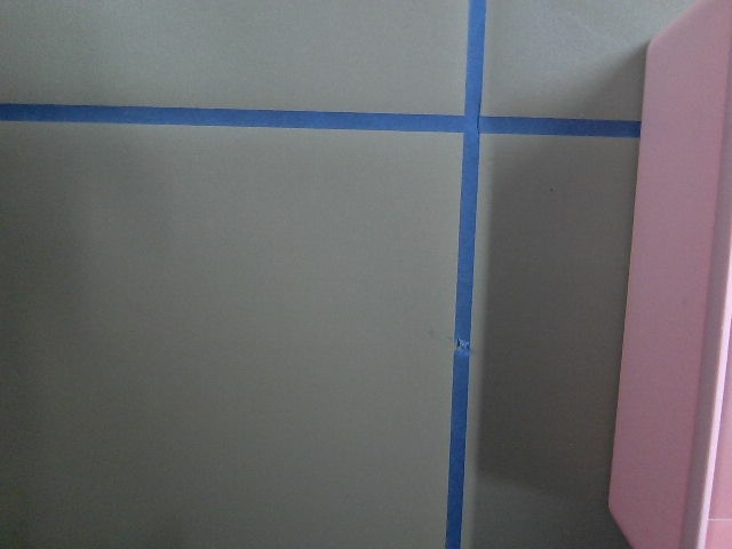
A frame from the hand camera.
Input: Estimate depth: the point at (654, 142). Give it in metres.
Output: Maybe 0.300 m.
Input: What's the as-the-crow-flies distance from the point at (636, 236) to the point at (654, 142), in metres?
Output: 0.056 m
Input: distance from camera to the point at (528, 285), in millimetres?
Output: 333 mm, roughly.
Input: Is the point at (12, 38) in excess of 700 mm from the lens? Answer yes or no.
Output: no
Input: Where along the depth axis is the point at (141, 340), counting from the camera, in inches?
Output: Depth: 13.2 in.
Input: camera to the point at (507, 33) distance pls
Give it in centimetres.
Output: The point at (507, 33) sits about 31.5 cm away.
